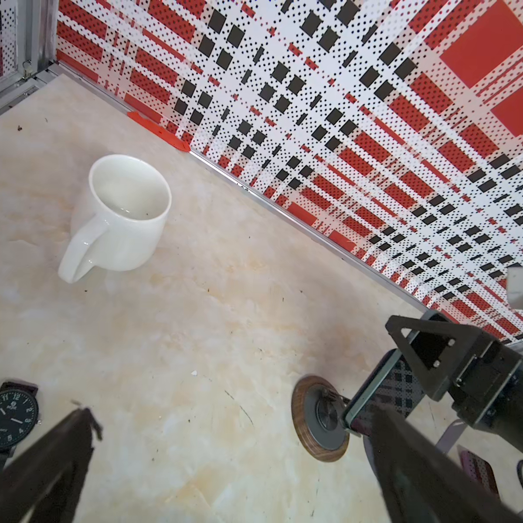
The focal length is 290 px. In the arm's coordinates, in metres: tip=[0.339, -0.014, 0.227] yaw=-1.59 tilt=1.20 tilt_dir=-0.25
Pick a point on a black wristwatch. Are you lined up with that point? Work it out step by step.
Black wristwatch: pixel (6, 418)
Where the gripper would land if lowered vertically: (96, 474)
Error right in the picture ≈ -0.075 m
Error up in the picture ≈ 0.030 m
Picture right, in the arm's axes = (cos(yaw), sin(yaw)) = (cos(-1.59), sin(-1.59)) = (-0.019, -1.000)
Picture up, in the arm's axes = (-sin(yaw), cos(yaw)) = (1.000, -0.019)
Move = error right * picture right + error up * picture up = -0.075 * (-0.019, -1.000) + 0.030 * (1.000, -0.019) = (0.031, 0.074) m
Goal = tip + move = (0.339, -0.014) + (0.031, 0.074) = (0.370, 0.060) m
Length of the move = sqrt(0.031^2 + 0.074^2) = 0.080 m
Lined up (within 0.02 m)? 0.080 >= 0.02, so no
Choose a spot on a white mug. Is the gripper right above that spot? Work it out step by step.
White mug: pixel (140, 188)
Where the gripper would land if lowered vertically: (96, 474)
Error right in the picture ≈ -0.032 m, after correcting for the viewing angle (in raw pixels, the point is right of the landing spot)
Error up in the picture ≈ 0.242 m
Picture right, in the arm's axes = (cos(yaw), sin(yaw)) = (cos(-1.59), sin(-1.59)) = (-0.019, -1.000)
Picture up, in the arm's axes = (-sin(yaw), cos(yaw)) = (1.000, -0.019)
Move = error right * picture right + error up * picture up = -0.032 * (-0.019, -1.000) + 0.242 * (1.000, -0.019) = (0.243, 0.027) m
Goal = tip + move = (0.339, -0.014) + (0.243, 0.027) = (0.582, 0.013) m
Length of the move = sqrt(0.243^2 + 0.027^2) = 0.244 m
Lined up (within 0.02 m)? 0.244 >= 0.02, so no
